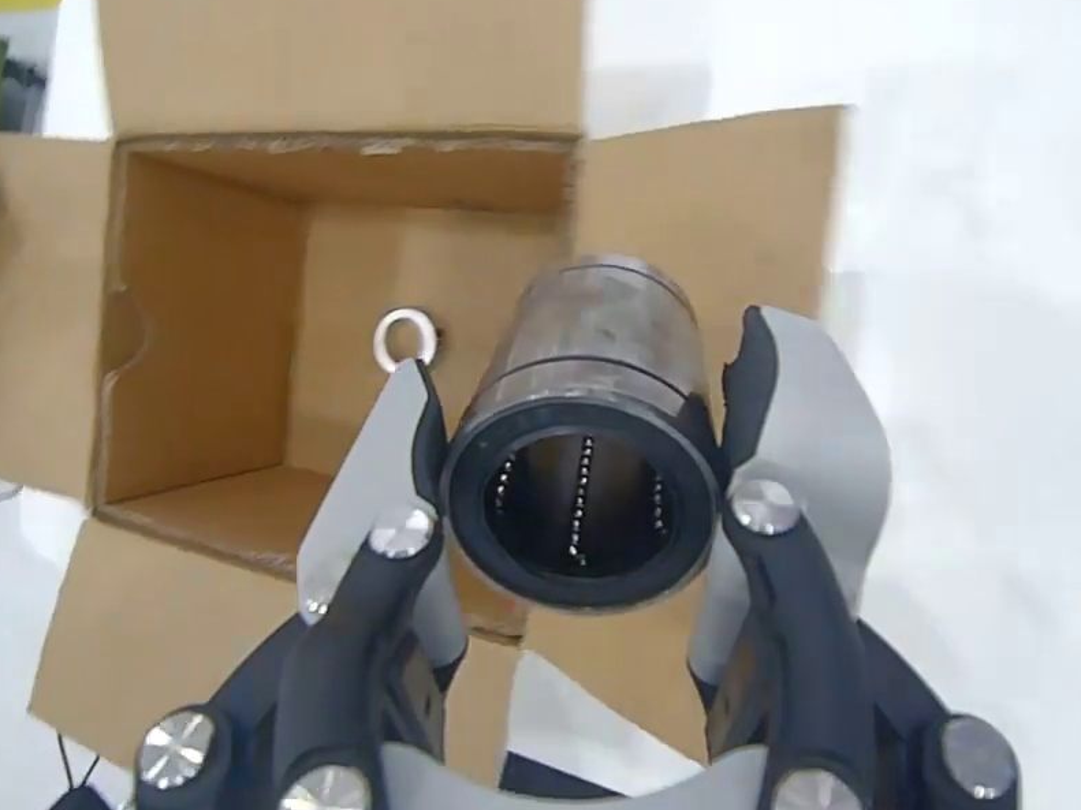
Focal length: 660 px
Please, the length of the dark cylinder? The maximum extent of the dark cylinder is roughly 0.071 meters.
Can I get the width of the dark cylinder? Width-wise, the dark cylinder comes in at 0.041 meters.
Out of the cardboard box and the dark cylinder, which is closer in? Between the cardboard box and the dark cylinder, the one closer to the camera is the dark cylinder.
